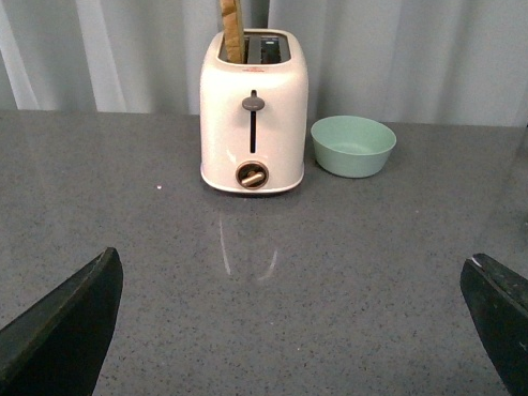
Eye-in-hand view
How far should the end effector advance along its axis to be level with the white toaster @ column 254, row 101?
around 35.0 centimeters
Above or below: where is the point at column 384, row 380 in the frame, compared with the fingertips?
below
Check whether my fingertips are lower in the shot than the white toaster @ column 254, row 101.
yes
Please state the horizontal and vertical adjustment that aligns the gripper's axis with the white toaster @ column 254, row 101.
0.4 centimeters left, 8.7 centimeters down
